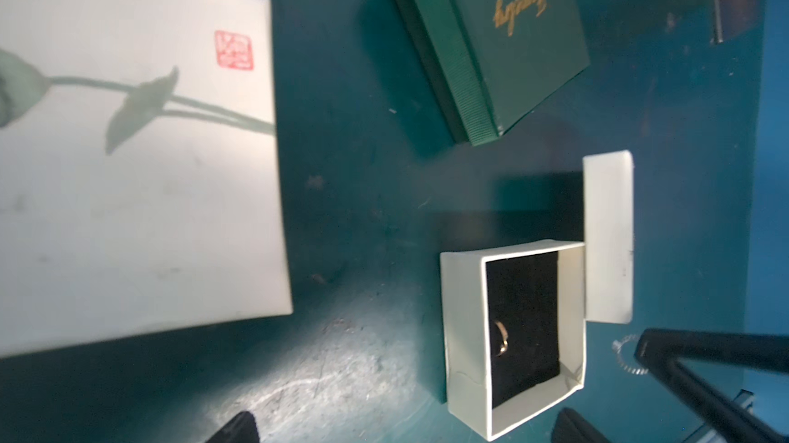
Counting only the direction the gripper points, the green jewellery box at column 507, row 41 is ahead of the jaw tips by 0.095 metres.
To be in line with the green jewellery box at column 507, row 41, the fingertips should slide 0.045 metres right.
In the wrist camera view, aligning the jaws with the lotus-printed white box at column 115, row 183 takes a move of 0.070 metres left and 0.065 metres up.
For the jaws to point directly at the green jewellery box at column 507, row 41, the camera frame direction is up.
